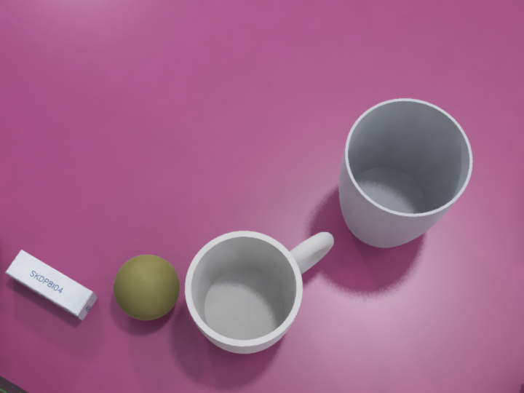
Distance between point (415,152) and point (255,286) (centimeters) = 14.1 cm
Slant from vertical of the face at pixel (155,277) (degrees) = 68°
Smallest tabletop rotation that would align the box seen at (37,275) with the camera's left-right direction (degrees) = 30°
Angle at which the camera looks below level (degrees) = 70°
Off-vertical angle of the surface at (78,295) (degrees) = 90°
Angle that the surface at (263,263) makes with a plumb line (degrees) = 7°
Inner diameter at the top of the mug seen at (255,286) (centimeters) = 6.3 cm
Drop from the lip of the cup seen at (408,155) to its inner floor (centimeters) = 9.1 cm
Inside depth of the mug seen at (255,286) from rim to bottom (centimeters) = 6.1 cm
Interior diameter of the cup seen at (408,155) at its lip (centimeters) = 7.2 cm
